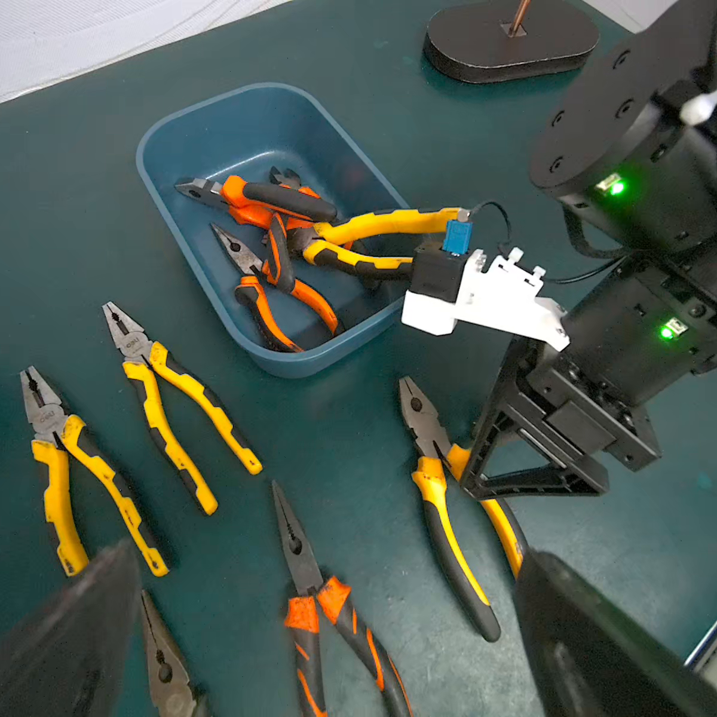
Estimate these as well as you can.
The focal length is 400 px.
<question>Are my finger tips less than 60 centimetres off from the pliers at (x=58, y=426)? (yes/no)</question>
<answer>Yes.</answer>
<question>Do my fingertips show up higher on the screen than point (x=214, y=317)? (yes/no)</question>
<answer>No.</answer>
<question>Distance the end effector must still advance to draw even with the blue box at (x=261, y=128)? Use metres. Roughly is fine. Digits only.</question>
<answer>0.38</answer>
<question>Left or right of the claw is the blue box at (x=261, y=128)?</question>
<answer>left</answer>
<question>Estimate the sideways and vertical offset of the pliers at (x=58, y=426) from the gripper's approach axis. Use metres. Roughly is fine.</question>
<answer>left 0.19; down 0.09</answer>
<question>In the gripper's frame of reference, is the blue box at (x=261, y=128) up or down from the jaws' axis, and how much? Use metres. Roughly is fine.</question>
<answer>up 0.09</answer>
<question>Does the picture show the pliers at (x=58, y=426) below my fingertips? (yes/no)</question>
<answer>No.</answer>
